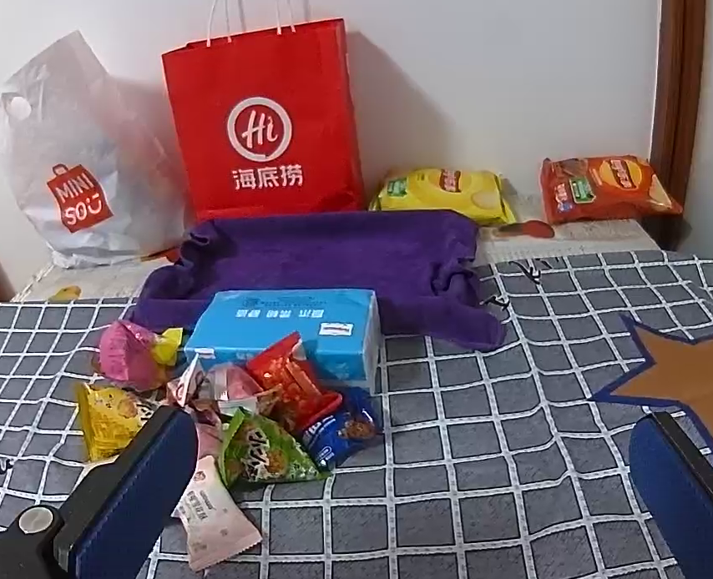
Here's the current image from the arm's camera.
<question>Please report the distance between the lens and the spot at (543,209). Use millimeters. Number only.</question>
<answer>695</answer>
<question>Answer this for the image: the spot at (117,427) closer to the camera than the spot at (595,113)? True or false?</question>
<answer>True</answer>
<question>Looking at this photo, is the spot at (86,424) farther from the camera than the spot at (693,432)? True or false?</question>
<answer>True</answer>
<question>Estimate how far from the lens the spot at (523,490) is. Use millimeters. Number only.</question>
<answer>317</answer>
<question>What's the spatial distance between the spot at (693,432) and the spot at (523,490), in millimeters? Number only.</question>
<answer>145</answer>
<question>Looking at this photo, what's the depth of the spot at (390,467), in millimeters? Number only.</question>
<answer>357</answer>
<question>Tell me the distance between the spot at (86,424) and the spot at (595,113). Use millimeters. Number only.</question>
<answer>749</answer>
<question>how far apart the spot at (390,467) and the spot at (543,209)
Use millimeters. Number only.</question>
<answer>482</answer>
